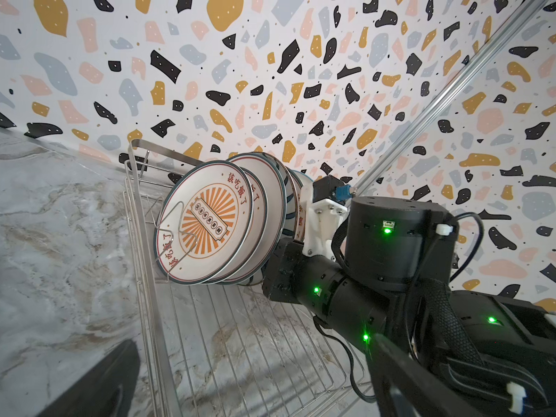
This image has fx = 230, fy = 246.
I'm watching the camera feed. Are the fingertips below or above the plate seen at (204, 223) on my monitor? Below.
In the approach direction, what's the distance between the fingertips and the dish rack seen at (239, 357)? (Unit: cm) Approximately 15.4 centimeters.
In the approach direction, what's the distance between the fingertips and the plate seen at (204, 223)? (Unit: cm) Approximately 24.4 centimeters.
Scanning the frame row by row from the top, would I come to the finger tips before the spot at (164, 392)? Yes.
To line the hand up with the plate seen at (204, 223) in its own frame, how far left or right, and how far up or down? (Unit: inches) Left: 2.8 inches and down: 3.0 inches.
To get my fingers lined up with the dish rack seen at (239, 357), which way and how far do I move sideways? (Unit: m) Left: 0.019 meters.
